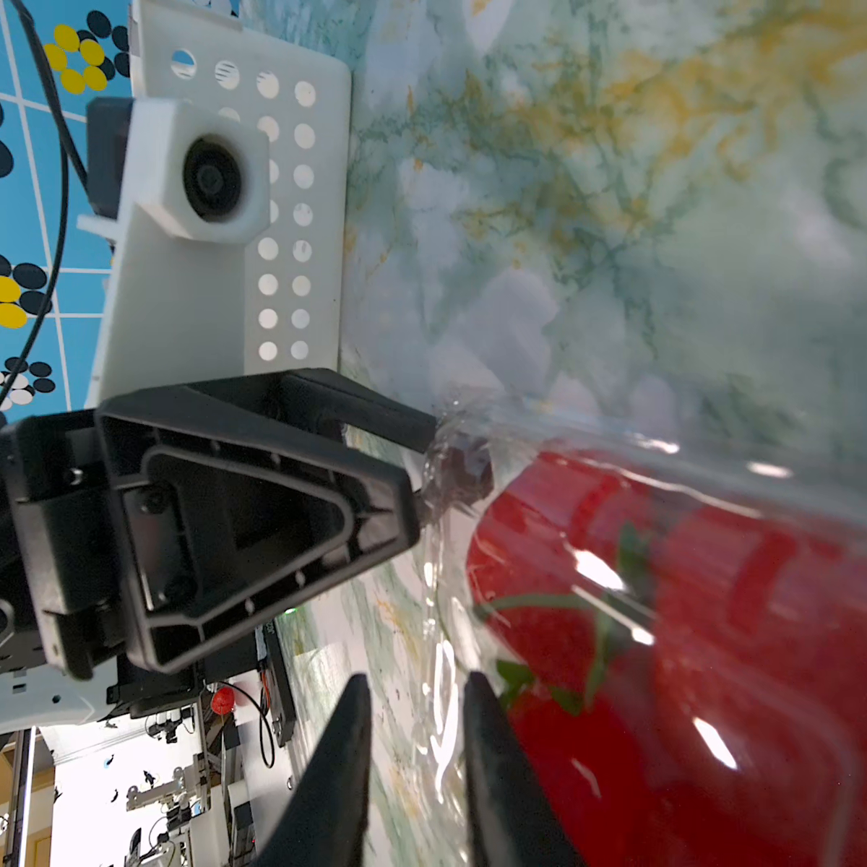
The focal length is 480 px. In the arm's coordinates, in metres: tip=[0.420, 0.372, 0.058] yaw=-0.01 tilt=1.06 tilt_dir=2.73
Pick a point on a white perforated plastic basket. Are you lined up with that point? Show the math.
White perforated plastic basket: pixel (269, 82)
Where the gripper would land if lowered vertically: (581, 629)
Offset right in the picture ~ -0.128 m
Offset up in the picture ~ 0.165 m
Picture right, in the arm's axes = (cos(yaw), sin(yaw)) = (cos(-0.01), sin(-0.01)) = (1.000, -0.010)
Picture up, in the arm's axes = (-sin(yaw), cos(yaw)) = (0.010, 1.000)
Move = offset right * picture right + offset up * picture up = -0.128 * (1.000, -0.010) + 0.165 * (0.010, 1.000) = (-0.126, 0.166) m
New position = tip + move = (0.420, 0.372) + (-0.126, 0.166) = (0.294, 0.538) m
Distance to move = sqrt((-0.126)**2 + 0.166**2) = 0.208 m
Lined up (within 0.02 m)? 0.208 >= 0.02, so no
